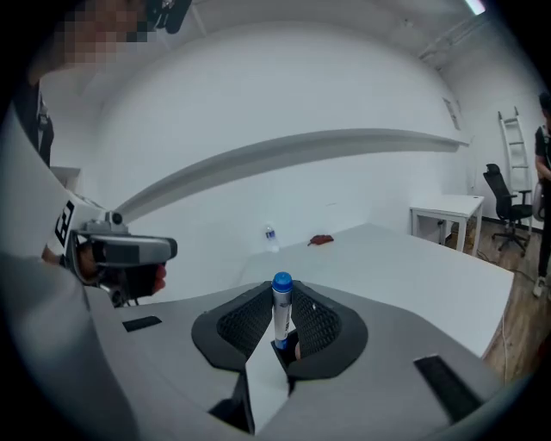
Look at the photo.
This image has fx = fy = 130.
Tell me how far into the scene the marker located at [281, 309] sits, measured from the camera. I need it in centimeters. Approximately 10.2 centimeters.
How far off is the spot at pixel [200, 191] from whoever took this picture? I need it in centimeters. Approximately 80.4 centimeters.
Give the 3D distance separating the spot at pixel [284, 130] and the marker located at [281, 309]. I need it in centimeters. Approximately 79.0 centimeters.
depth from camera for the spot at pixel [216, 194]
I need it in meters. Approximately 0.819 meters.
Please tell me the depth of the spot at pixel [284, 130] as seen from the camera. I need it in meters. Approximately 0.646 meters.
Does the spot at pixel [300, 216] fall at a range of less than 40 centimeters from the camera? No.
